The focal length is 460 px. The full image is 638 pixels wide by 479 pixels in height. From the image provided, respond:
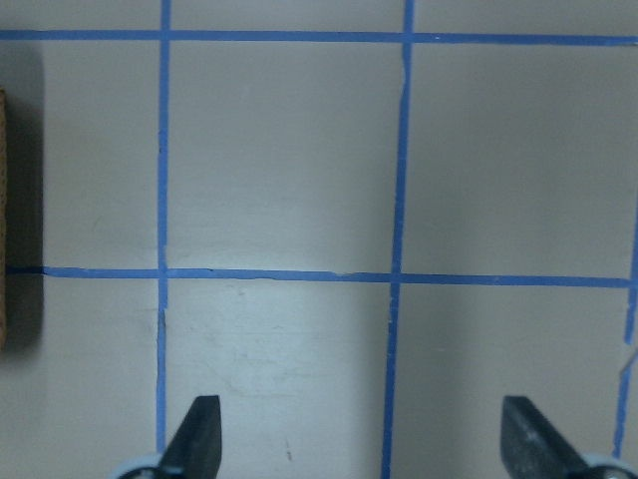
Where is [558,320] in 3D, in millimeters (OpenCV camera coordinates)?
(243, 85, 476)

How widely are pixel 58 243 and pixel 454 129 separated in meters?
0.423

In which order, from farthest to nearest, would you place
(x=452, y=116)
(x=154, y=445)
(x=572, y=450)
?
(x=154, y=445)
(x=452, y=116)
(x=572, y=450)

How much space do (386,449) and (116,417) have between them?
0.289 m

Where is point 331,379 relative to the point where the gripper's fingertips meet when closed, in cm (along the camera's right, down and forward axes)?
(-0.3, 9.0, 32.4)

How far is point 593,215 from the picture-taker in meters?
0.468

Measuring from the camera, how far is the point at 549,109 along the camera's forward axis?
46.0 centimetres

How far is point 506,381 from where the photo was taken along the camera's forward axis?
482 millimetres

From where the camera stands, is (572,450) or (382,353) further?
(382,353)

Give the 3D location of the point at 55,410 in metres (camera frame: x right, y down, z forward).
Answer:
(-0.287, 0.184, 0.491)

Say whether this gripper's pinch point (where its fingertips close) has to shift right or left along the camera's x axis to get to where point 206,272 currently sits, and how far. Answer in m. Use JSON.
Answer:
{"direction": "left", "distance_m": 0.132}

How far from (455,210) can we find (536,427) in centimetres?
36.2

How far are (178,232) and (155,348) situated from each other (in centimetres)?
12.6

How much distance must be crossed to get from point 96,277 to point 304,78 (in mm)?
296

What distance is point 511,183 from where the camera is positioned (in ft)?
1.530

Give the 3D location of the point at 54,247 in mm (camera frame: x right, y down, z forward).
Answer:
(-280, 10, 479)

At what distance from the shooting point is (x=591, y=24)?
45.3cm

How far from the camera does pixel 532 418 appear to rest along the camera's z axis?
0.421 ft

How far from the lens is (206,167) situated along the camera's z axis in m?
0.470

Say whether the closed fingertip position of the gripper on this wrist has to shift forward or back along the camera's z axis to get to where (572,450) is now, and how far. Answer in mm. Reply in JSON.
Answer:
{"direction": "back", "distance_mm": 47}

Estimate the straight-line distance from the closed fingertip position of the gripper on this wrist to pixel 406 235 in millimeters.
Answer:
326

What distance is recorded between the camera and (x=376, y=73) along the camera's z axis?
0.461 meters

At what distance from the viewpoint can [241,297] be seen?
0.480 metres

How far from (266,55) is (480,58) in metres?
0.213

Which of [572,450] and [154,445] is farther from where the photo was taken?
[154,445]

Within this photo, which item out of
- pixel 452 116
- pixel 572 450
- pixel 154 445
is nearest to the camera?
pixel 572 450
